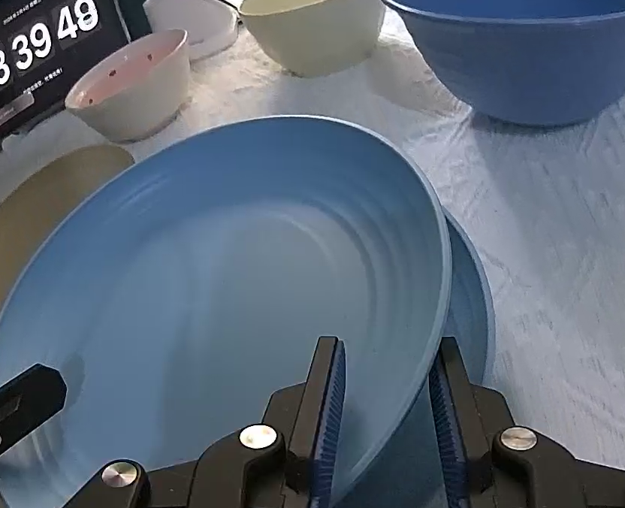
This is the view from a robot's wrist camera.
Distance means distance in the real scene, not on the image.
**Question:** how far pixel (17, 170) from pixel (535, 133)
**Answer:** 48.3 cm

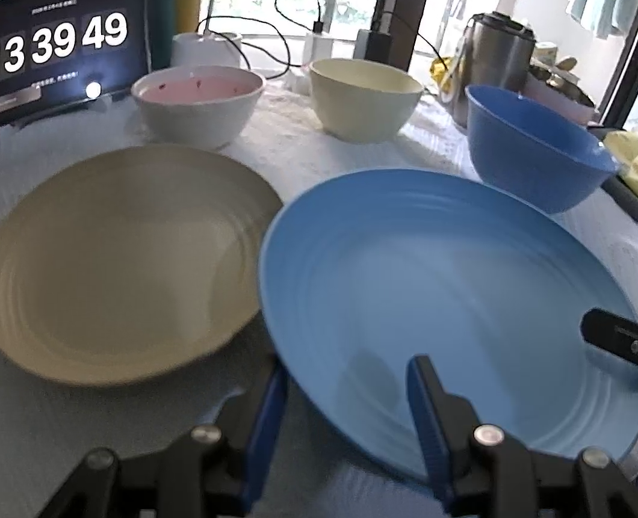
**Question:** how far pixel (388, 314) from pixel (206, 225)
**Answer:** 13.2 cm

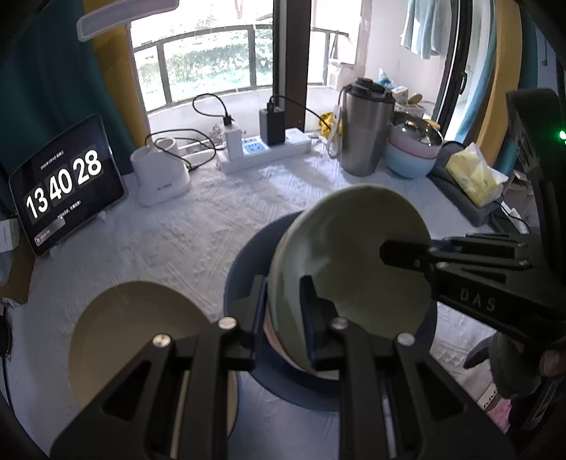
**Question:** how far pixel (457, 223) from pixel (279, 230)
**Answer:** 33.0 cm

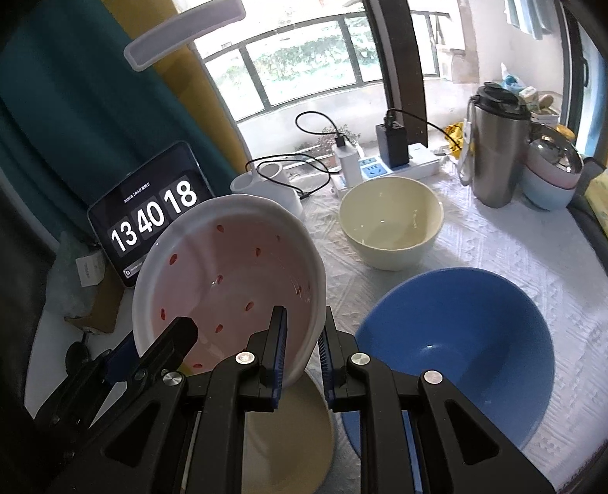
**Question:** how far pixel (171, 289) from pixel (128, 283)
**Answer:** 32.4 cm

